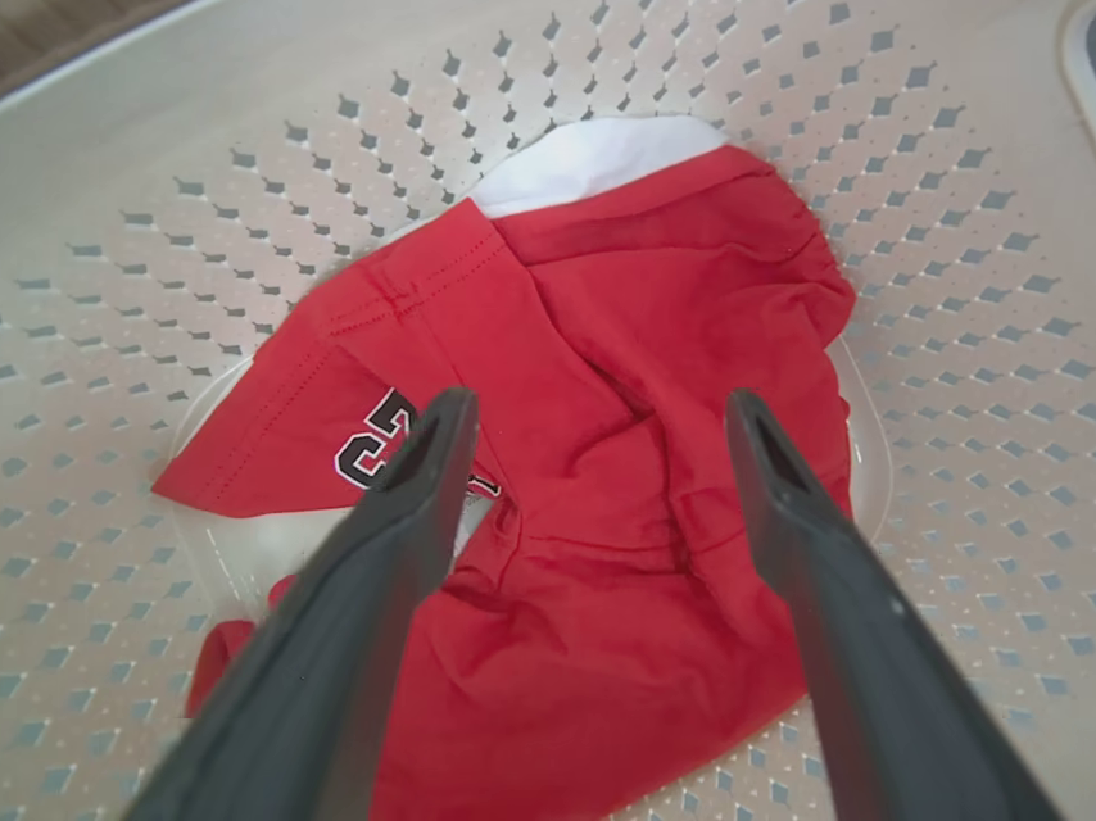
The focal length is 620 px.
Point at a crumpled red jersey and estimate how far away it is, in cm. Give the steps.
Location: (605, 321)
Edges: (407, 236), (743, 741)
Span in pixels = √((743 − 407)² + (741 − 236)²) = 607 px
Real span ≈ 18.3 cm
Depth = focal length × real span ÷ span in pixels = 620 × 18.3 ÷ 607 = 18.7 cm
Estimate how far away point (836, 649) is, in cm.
6.7
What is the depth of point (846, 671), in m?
0.07
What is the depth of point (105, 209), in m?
0.13
